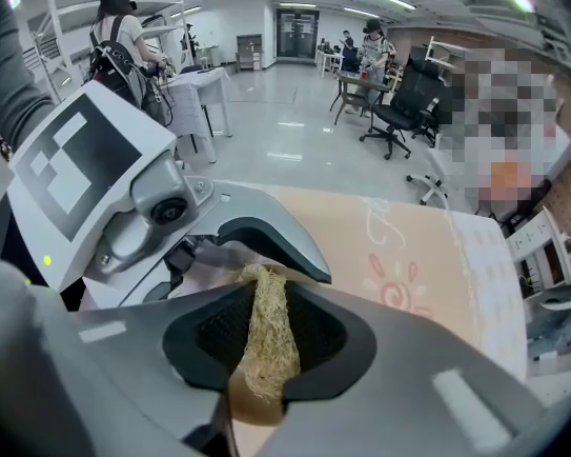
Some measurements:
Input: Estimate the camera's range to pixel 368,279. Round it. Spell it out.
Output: Seven inches.
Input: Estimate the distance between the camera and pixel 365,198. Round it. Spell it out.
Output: Nine inches.
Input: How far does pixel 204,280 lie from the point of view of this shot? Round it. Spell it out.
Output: Six inches.
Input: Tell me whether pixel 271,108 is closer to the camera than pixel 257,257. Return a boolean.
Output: False
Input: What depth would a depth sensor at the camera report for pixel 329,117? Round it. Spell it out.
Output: Eighty inches.
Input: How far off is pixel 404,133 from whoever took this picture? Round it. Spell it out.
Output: Seventy-seven inches.
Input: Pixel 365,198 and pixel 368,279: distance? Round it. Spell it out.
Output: Five inches.
